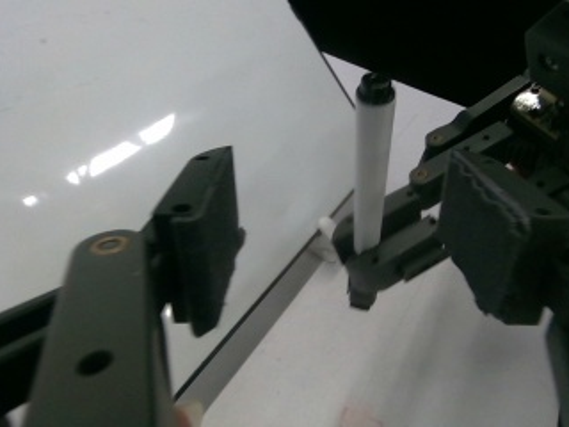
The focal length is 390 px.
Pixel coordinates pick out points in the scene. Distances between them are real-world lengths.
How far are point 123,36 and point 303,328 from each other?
0.21 meters

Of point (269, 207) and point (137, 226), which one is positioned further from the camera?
point (269, 207)

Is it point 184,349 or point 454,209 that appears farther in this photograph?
point 184,349

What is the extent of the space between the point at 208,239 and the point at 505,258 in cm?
6.3

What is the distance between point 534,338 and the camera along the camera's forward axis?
264mm

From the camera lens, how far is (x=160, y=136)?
22.9 cm

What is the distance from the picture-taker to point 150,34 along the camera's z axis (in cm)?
24.1

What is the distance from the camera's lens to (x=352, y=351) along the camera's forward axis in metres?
0.25

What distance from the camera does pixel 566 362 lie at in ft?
0.22

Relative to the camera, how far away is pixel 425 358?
250mm

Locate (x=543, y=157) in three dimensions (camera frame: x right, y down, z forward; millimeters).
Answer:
(106, -23, 150)

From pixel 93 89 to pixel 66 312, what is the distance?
0.599 feet

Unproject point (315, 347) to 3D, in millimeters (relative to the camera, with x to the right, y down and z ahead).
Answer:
(21, 88, 251)

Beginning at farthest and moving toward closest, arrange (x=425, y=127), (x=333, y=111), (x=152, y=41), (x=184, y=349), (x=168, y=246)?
(x=425, y=127)
(x=333, y=111)
(x=152, y=41)
(x=184, y=349)
(x=168, y=246)

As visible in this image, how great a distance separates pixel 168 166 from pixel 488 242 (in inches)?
7.30

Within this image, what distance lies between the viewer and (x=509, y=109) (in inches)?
6.41

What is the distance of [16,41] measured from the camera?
19.8 centimetres

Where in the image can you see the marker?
(372, 168)
